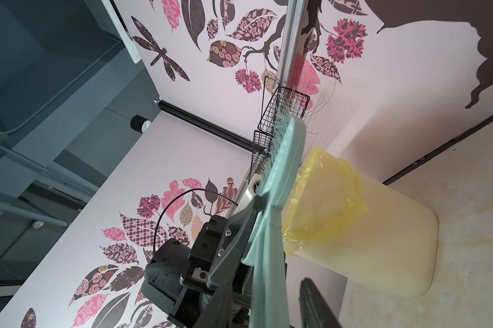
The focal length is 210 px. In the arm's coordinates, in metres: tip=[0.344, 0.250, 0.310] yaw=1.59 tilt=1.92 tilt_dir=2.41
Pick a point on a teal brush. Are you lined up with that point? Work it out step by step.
Teal brush: pixel (270, 316)
Where the gripper would land, going straight down: (262, 290)
Offset right in the image ~ -0.002 m
Offset up in the image ~ -0.023 m
Image right, in the arm's axes = (cos(yaw), sin(yaw)) = (cos(1.59), sin(1.59)) = (-0.019, 1.000)
Image up, in the arm's axes = (-sin(yaw), cos(yaw)) = (-1.000, -0.019)
Move = offset right * image right + offset up * image up = -0.002 * (-0.019, 1.000) + (-0.023) * (-1.000, -0.019) = (0.023, -0.002) m
Goal = tip + move = (0.344, 0.250) + (0.023, -0.002) = (0.367, 0.248) m
Distance to move = sqrt(0.023**2 + (-0.002)**2) = 0.023 m
Lined up (within 0.02 m)? 0.023 >= 0.02, so no
